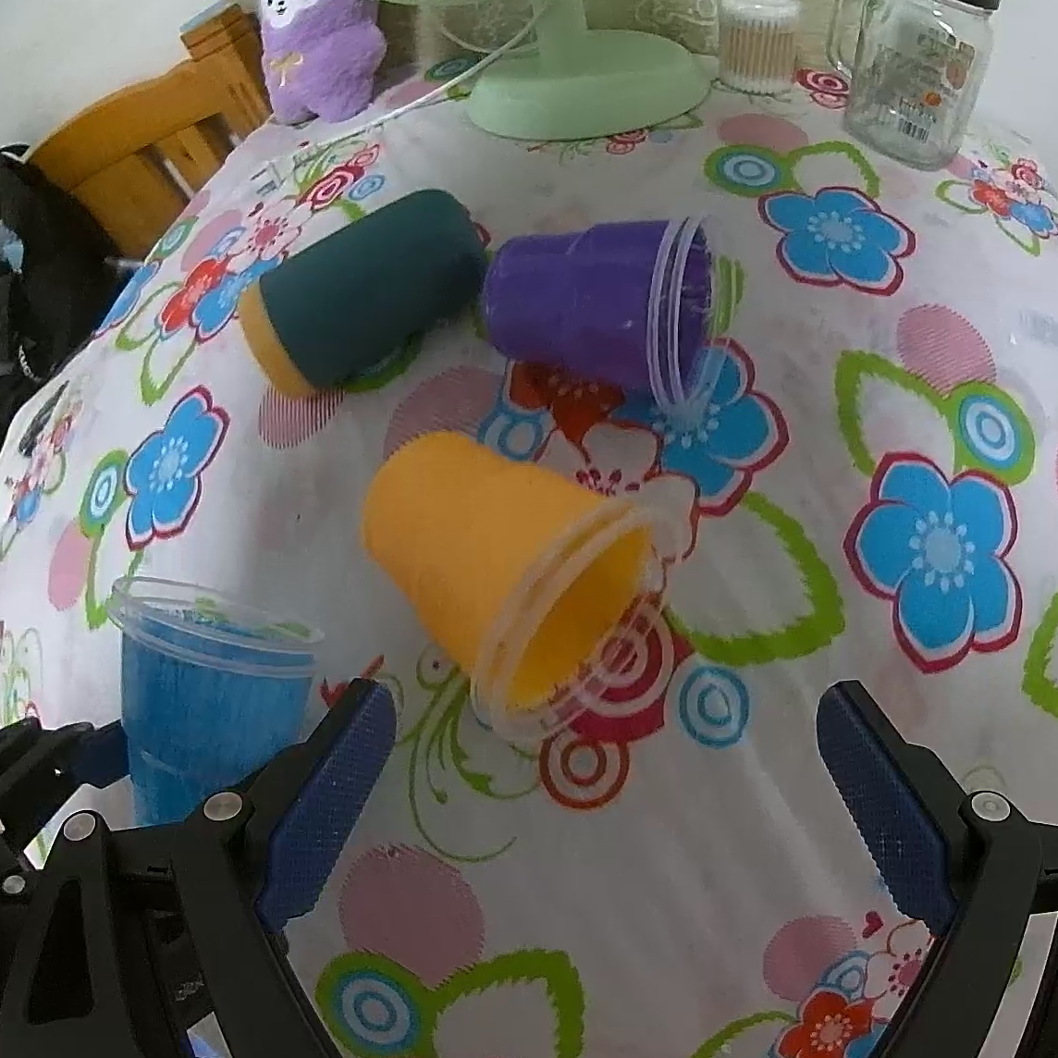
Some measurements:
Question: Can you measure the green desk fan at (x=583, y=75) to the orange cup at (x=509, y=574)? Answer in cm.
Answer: 36.1 cm

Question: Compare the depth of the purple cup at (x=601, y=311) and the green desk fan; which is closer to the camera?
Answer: The purple cup

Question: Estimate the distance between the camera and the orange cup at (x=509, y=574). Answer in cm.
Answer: 13.2 cm

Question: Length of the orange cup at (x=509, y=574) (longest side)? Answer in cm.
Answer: 9.0 cm

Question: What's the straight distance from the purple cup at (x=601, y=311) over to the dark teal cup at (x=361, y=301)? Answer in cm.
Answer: 11.0 cm

